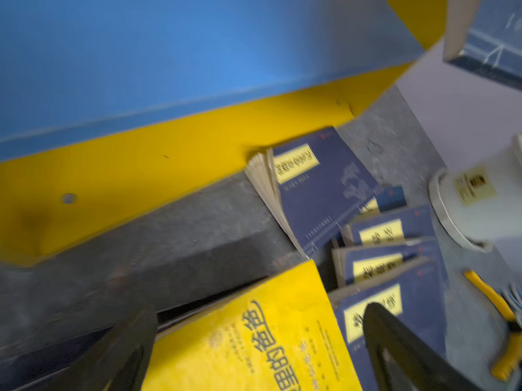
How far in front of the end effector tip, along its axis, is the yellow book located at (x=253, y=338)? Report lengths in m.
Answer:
0.038
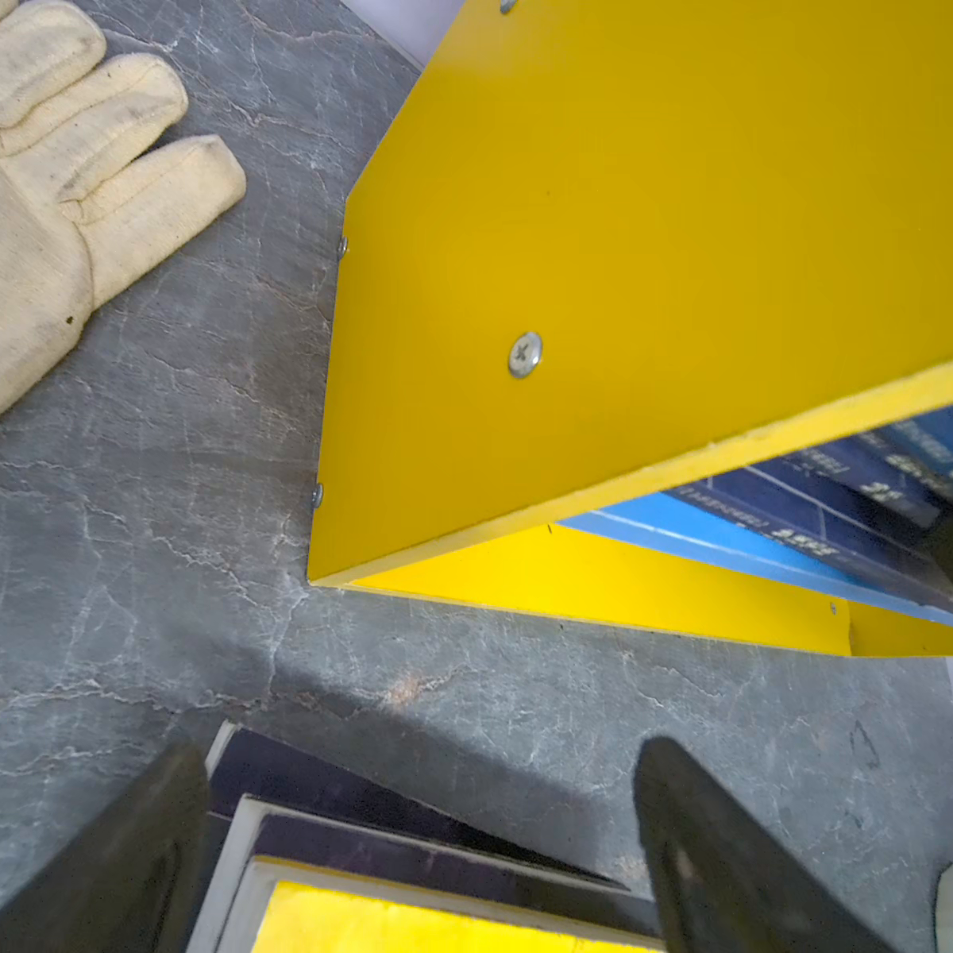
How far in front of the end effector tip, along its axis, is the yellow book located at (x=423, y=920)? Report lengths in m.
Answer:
0.018
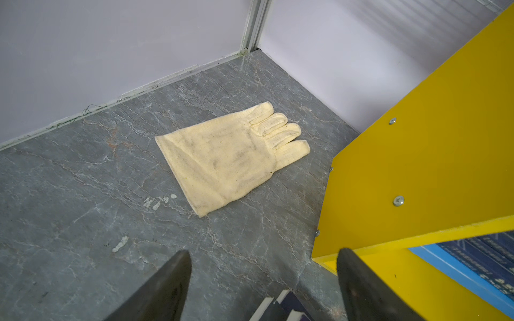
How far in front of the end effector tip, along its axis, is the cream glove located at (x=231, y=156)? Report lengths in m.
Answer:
0.200
